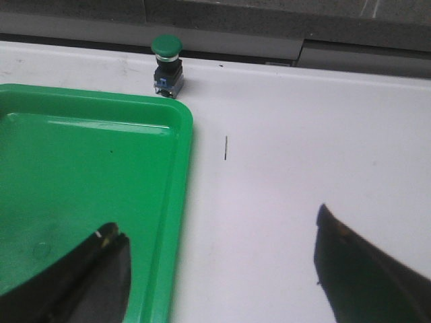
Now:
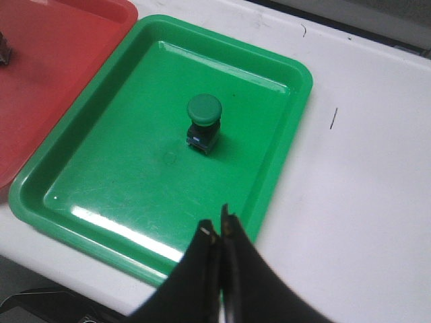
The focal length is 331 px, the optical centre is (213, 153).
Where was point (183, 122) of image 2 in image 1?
[54, 199]
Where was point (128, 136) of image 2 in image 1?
out of view
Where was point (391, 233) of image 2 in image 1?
hidden
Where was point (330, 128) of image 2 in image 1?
[225, 159]
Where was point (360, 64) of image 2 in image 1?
[237, 87]
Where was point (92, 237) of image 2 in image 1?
out of view
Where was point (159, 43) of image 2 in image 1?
[10, 116]
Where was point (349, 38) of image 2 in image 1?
[221, 65]
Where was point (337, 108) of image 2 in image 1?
[226, 136]
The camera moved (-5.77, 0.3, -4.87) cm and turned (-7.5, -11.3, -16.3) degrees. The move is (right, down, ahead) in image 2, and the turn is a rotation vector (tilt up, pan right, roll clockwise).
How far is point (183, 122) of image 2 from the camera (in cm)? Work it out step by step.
Same point in image 1: (54, 199)
Lens distortion: small
With the camera's turn undone = (54, 199) rotated by (7.5, 11.3, 16.3) degrees = (128, 120)
Disparity in x = 128 − 183 = -55 px
Pixels from centre = 128 − 213 = -85 px
Depth = (focal length × move right − pixels from centre × move ahead) ÷ disparity = (331 × (-5.77) − (-85) × (-4.87)) ÷ (-55) = (-1909.87 − 413.95) ÷ (-55) = -2323.82 ÷ (-55) = 42.3 cm
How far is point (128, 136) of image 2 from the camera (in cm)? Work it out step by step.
Same point in image 1: out of view, so can't triangulate
Estimated depth ≈ 41.2 cm
